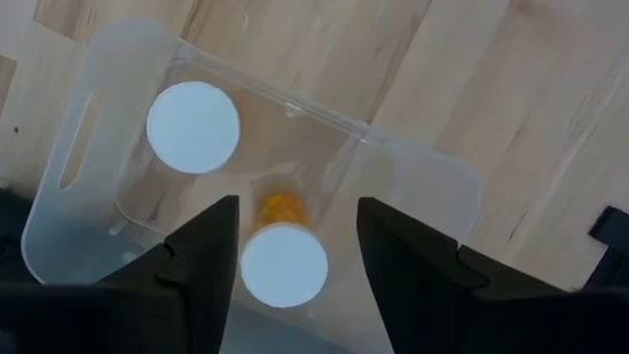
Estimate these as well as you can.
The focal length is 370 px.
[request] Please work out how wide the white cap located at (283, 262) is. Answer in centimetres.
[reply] 4.2 centimetres.
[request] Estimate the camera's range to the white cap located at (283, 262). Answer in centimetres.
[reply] 18.0 centimetres.
